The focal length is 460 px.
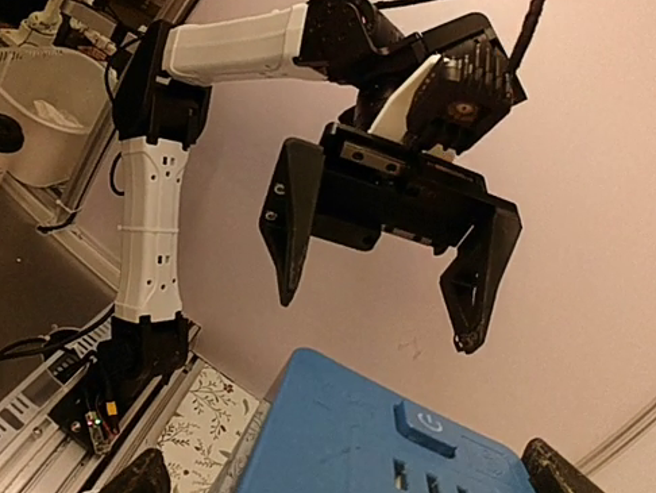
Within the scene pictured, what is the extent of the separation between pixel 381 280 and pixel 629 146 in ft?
1.353

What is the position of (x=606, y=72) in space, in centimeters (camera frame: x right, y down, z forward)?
(37.8, -23.5, 51.6)

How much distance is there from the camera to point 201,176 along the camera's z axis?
2.124 ft

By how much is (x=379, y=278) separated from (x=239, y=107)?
312 millimetres

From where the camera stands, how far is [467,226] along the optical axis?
0.875 ft

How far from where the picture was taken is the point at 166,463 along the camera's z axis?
0.498 meters

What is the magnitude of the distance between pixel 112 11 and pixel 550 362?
0.913m

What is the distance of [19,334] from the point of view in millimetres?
483

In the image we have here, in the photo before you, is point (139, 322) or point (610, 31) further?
point (610, 31)

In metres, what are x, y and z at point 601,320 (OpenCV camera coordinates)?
(0.430, 0.119, 0.633)

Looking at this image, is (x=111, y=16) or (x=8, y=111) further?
(x=111, y=16)

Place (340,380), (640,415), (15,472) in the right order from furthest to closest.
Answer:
1. (640,415)
2. (15,472)
3. (340,380)

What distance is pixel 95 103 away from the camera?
88.4 cm

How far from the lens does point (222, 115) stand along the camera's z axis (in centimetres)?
61.5

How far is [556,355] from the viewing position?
0.663 m

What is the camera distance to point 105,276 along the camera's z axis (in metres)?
0.672

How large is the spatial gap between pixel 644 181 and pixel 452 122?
0.538 m

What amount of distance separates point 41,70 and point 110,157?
34.6 centimetres

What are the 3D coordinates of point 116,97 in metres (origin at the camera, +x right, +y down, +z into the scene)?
(-0.230, -0.160, 0.448)

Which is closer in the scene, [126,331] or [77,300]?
[126,331]

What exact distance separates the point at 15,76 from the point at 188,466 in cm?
73.9

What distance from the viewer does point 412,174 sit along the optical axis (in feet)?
0.808

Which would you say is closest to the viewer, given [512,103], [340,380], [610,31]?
[340,380]
